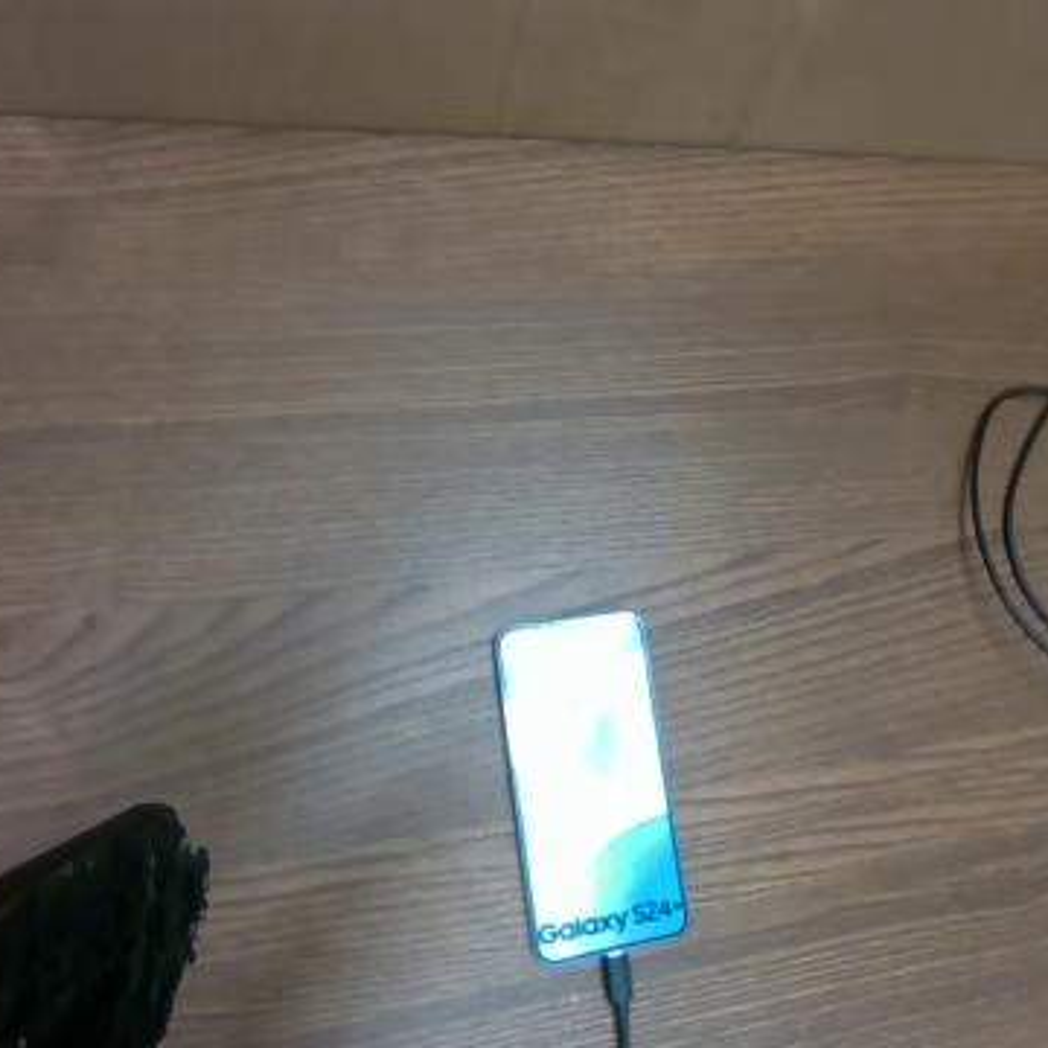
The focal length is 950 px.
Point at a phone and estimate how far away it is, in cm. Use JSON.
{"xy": [601, 845], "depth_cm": 46.0}
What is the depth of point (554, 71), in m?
0.508
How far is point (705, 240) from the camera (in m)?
0.574
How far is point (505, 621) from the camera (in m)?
0.480
